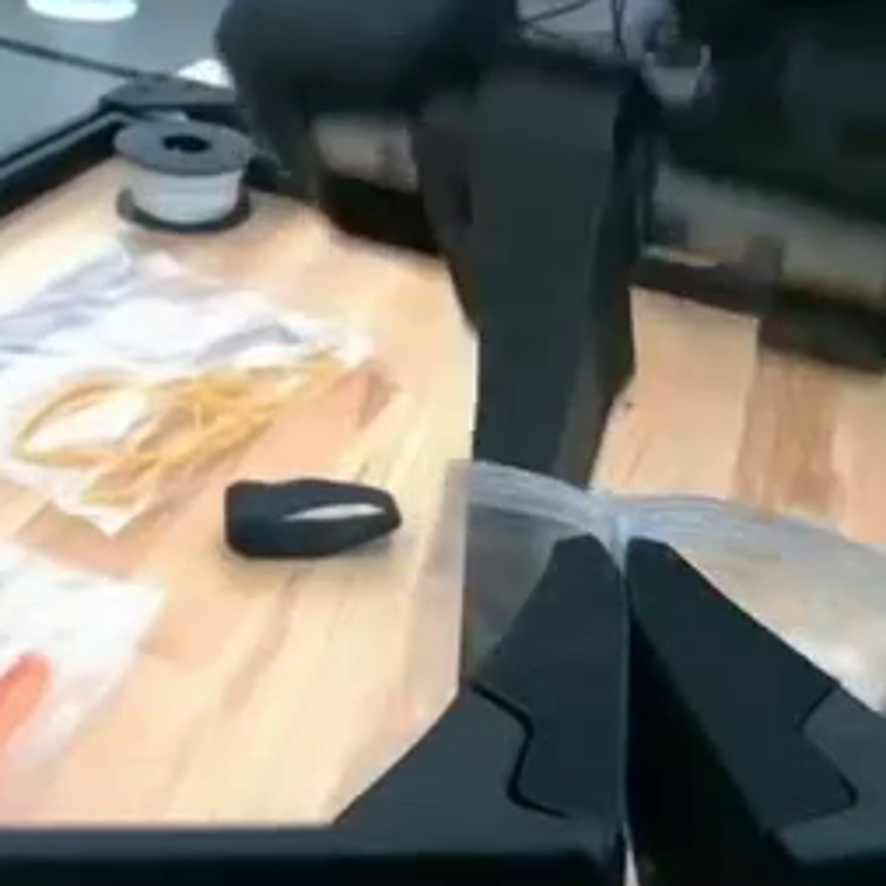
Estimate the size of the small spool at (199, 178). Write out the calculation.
Real size ≈ 5.6 cm
Edges: (127, 178), (243, 178)
Size in the image = 243 - 127 = 116 px
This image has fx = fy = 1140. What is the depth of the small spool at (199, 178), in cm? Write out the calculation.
Depth = focal length * real size / size in the image = 1140 * 5.6 / 116 = 55.0 cm
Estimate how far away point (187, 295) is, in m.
0.505
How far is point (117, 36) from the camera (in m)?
3.220
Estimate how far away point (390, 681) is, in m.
0.334
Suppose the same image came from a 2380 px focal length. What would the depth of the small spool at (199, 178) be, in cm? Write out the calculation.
Depth = focal length * real size / size in the image = 2380 * 5.6 / 116 = 114.9 cm
